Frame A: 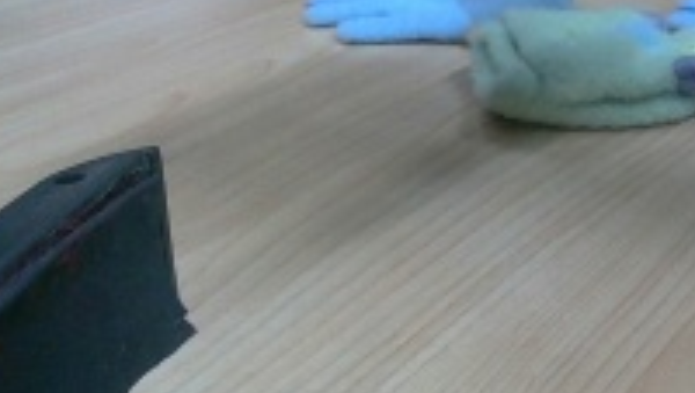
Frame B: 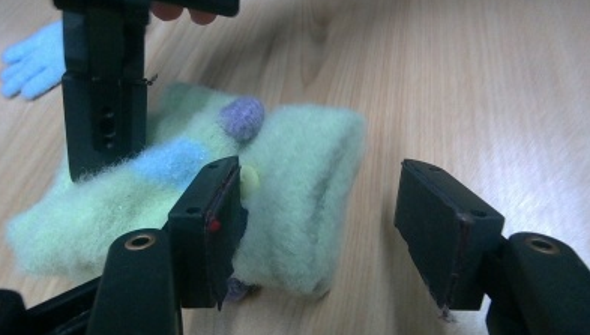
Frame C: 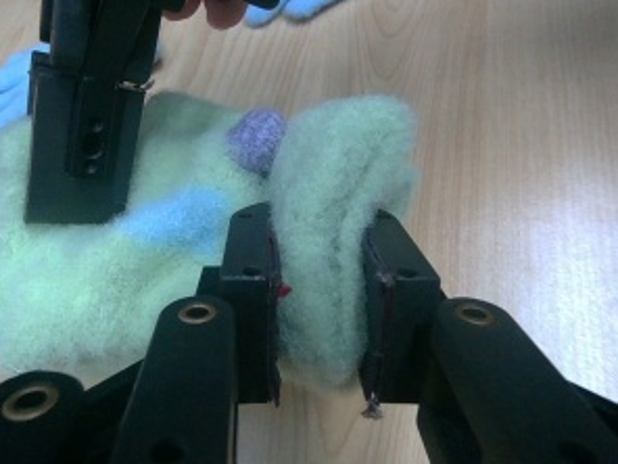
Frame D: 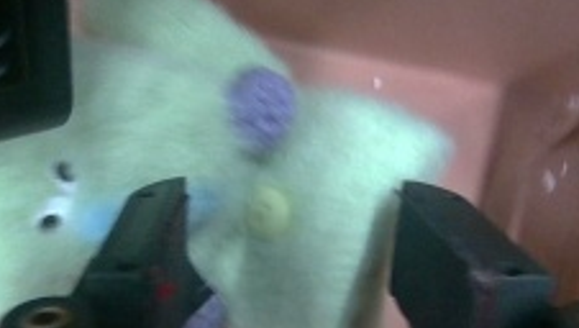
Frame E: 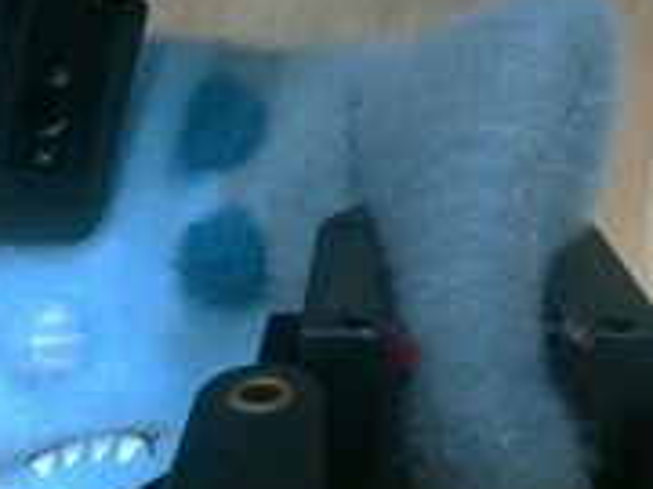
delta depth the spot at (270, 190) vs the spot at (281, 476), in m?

about 0.050 metres

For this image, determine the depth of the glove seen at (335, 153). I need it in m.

about 0.105 metres

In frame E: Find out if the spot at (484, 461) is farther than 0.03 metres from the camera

yep

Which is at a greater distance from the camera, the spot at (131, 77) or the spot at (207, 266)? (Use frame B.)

the spot at (131, 77)

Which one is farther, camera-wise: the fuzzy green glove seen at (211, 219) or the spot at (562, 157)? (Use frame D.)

the spot at (562, 157)

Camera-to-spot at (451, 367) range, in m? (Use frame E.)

about 0.079 metres

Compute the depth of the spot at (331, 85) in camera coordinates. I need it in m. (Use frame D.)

about 0.164 metres

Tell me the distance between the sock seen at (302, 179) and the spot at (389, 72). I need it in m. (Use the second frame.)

about 0.085 metres

